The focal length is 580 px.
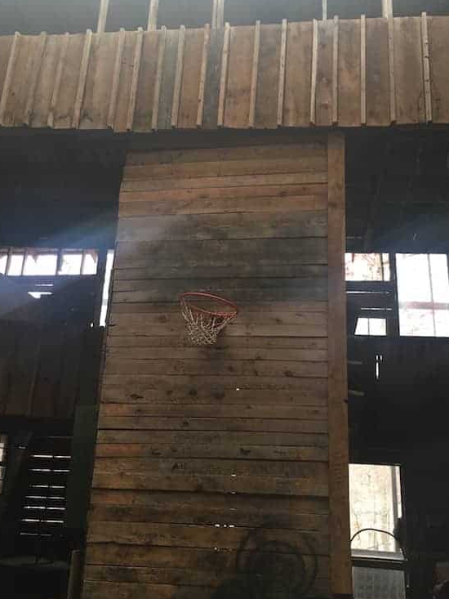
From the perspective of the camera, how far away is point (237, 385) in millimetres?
6381

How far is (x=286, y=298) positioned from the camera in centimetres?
661

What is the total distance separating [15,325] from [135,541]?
19.3ft

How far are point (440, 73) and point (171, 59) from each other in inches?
132

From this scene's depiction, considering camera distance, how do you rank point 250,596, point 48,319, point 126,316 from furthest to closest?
point 48,319
point 126,316
point 250,596

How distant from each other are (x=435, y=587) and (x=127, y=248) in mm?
10379

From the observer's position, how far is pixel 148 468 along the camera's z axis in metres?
6.24

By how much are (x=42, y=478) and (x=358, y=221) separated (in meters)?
10.1

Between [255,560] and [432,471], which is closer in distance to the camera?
[255,560]

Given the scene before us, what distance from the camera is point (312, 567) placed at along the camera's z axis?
568cm

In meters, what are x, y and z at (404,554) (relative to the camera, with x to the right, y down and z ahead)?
(3.98, 5.63, 13.04)

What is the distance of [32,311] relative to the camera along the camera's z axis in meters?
11.5

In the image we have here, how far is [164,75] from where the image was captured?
24.1 feet

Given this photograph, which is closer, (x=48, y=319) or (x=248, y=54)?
(x=248, y=54)

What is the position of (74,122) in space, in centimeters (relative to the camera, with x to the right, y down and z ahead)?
(-189, -223, 725)

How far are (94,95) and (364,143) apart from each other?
138 inches

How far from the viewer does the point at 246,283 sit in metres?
6.74

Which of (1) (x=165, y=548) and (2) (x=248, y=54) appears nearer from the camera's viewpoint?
(1) (x=165, y=548)

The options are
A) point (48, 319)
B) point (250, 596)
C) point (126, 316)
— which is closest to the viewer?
point (250, 596)

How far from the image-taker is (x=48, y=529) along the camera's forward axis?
14187 mm

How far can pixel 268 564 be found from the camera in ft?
18.8

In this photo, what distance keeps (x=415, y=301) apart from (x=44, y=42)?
11246 mm

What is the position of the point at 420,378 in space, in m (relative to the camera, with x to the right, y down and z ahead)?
(4.55, 1.83, 13.53)
